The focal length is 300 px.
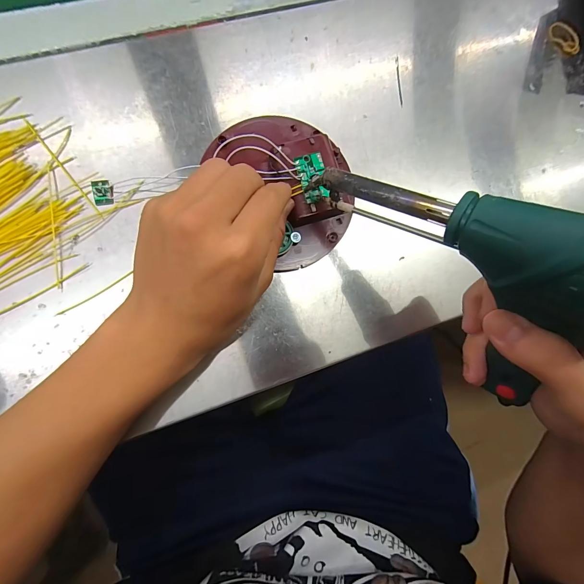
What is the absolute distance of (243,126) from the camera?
0.23m

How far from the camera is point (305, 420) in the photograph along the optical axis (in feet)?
1.14

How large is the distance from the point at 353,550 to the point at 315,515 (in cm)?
4.7

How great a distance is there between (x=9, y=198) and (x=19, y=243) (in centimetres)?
3.2

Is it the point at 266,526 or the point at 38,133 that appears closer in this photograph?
the point at 38,133

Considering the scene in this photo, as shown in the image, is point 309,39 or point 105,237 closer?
point 105,237

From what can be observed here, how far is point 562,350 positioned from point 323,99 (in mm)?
241

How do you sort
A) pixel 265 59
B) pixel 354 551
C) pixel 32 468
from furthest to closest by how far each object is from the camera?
pixel 354 551 → pixel 265 59 → pixel 32 468

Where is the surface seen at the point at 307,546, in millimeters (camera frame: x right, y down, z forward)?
(14, 230, 270)

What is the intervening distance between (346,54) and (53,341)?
1.071 feet

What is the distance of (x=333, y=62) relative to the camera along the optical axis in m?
0.26

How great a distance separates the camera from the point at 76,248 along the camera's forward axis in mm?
217

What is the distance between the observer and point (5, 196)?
0.21 meters

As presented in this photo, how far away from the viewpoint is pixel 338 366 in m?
0.35

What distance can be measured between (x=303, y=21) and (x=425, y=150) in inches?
6.02

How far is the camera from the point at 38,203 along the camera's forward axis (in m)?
0.21

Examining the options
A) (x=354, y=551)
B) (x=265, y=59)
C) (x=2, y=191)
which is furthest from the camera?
(x=354, y=551)

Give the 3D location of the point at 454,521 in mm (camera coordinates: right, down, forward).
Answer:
(187, 264, 344)

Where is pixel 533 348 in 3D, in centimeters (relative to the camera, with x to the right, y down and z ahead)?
(11.5, 2.7, 14.2)

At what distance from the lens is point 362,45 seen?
10.32 inches

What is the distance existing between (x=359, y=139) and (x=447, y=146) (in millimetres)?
81

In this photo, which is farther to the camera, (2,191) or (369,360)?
(369,360)

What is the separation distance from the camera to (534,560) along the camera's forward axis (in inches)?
10.79
